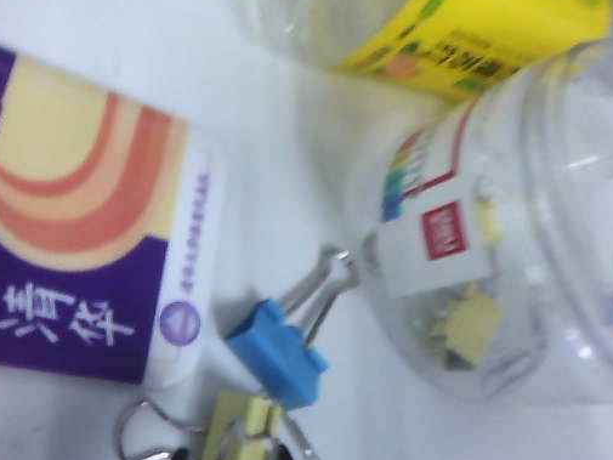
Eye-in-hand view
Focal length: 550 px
- how far away is the point at [85, 159] from the camera in this shot
I need it in cm.
- Around 12.8 cm.
- Measure the yellow clip at [236, 455] to the point at [535, 130], straight line. I need it in cm.
- Somewhere around 10.1 cm.
- hey which is further back, the point at [120, 79] or the point at [348, 125]
- the point at [348, 125]
- Range to the point at [535, 130]? I need it in cm.
- Close to 13.4 cm.
- What's the depth of the yellow clip at [236, 455] in this frame? I need it in cm.
- Estimated at 11.7 cm.
- What is the depth value of the point at [51, 202]? I need it in cm.
- That's 12.0 cm.
- What's nearer the camera in this picture, the point at [38, 26] or the point at [314, 146]?
- That would be the point at [38, 26].
